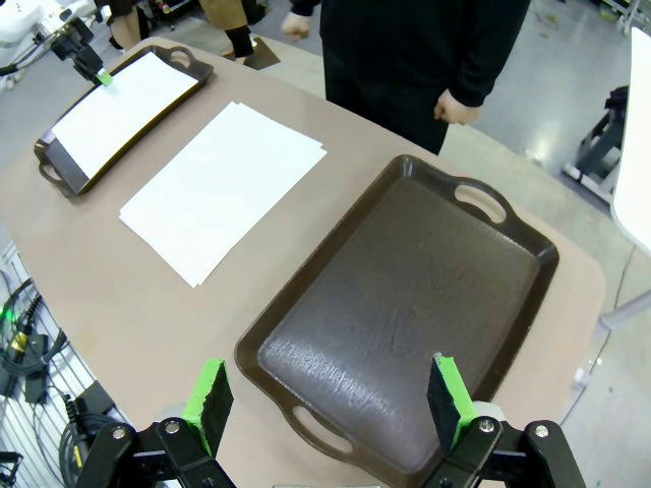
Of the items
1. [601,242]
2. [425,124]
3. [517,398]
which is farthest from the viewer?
[601,242]

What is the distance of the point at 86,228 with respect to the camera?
1.668 ft

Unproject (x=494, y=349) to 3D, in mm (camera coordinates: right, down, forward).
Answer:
(208, 110, 393)

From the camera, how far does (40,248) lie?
505 mm

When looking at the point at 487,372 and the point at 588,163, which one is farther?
the point at 588,163

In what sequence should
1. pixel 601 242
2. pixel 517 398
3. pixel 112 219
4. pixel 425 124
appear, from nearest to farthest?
pixel 517 398
pixel 112 219
pixel 425 124
pixel 601 242

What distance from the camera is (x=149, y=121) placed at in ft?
1.901

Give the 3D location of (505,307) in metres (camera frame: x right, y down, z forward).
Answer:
(0.231, 0.063, 0.414)

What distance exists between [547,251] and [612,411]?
1098mm

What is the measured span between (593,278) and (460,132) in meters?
1.338

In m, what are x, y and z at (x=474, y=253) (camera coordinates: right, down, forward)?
(0.201, -0.003, 0.446)

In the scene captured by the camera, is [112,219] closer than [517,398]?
No

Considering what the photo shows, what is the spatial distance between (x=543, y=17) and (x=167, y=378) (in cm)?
295.8

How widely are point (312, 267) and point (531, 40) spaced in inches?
92.83

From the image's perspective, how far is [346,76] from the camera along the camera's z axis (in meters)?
0.741

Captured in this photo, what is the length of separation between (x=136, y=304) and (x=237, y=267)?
14.6cm

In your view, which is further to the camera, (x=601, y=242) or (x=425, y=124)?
(x=601, y=242)

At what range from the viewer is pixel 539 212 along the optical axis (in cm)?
133.6

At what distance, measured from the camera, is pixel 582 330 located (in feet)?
1.249

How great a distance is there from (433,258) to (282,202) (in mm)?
212

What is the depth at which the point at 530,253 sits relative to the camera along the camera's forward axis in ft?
1.411

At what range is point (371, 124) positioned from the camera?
53.5 cm

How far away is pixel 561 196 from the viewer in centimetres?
134.1
